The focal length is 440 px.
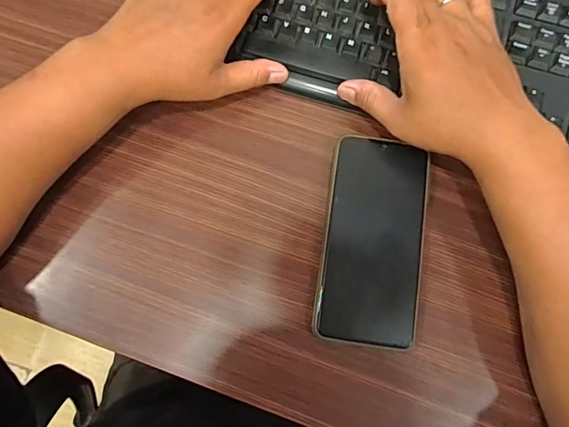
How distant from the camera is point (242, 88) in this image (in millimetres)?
358

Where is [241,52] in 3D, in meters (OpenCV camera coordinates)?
(-0.037, -0.137, 0.377)

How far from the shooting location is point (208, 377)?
1.092ft

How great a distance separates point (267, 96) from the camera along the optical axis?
38.4 cm

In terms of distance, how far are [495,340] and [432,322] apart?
0.049 m

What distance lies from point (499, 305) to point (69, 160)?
13.81 inches

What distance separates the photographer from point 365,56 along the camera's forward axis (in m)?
0.379

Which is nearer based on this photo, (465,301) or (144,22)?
(144,22)

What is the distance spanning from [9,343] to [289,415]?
3.111 feet

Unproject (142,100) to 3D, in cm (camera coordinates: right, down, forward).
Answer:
(-10.5, -8.3, 32.5)

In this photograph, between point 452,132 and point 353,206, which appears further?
point 353,206

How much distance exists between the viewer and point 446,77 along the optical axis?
309 millimetres

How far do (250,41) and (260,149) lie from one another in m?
0.093

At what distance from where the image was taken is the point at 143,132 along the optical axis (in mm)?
378

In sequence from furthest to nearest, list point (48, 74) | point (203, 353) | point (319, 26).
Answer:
point (319, 26) > point (203, 353) > point (48, 74)

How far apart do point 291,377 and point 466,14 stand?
0.986 ft

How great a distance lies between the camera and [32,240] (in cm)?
35.5

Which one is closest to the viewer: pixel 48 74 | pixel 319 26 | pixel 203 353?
pixel 48 74

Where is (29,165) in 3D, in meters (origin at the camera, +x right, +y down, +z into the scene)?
(-0.177, -0.033, 0.305)

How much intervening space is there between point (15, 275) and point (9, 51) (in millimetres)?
200

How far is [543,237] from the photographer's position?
0.292 m

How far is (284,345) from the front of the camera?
34.1cm
